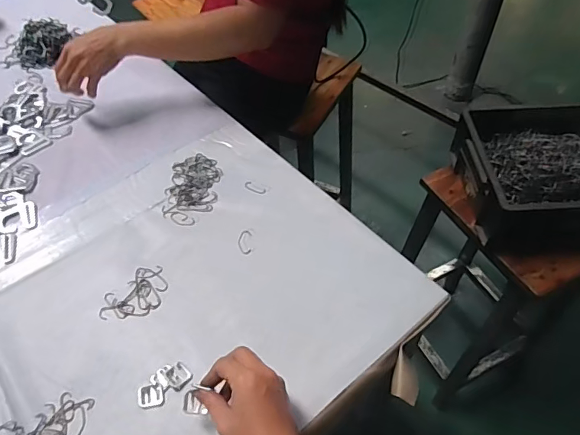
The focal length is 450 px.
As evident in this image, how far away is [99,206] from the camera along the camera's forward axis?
0.659 meters

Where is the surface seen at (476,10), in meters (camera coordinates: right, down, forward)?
(0.689, -0.762, 1.666)

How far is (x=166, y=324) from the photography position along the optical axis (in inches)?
21.28

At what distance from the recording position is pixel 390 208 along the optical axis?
5.292ft

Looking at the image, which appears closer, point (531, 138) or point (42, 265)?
point (42, 265)

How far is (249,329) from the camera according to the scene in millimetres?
530

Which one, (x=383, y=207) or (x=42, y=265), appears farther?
(x=383, y=207)

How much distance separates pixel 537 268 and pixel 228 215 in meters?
0.519

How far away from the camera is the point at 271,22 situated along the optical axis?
2.336ft

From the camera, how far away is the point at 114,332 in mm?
536

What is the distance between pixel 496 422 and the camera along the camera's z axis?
3.829ft

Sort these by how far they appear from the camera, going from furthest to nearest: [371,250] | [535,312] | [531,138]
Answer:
[535,312], [531,138], [371,250]

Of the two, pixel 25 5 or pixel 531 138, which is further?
pixel 25 5

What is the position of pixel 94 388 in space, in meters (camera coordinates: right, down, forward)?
(-0.215, 0.188, 0.497)

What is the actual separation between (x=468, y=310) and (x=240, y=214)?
106.0 centimetres

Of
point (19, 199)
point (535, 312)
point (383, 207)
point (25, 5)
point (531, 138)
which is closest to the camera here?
point (19, 199)

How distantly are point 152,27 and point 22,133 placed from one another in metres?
0.296

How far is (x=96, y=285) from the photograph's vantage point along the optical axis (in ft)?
1.891

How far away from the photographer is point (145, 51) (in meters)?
0.706

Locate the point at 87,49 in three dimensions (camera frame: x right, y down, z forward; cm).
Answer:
(-30.8, -25.5, 68.6)

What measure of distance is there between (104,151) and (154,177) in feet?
0.368

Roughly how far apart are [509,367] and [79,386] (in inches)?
43.21

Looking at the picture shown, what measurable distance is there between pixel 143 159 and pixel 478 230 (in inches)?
22.55
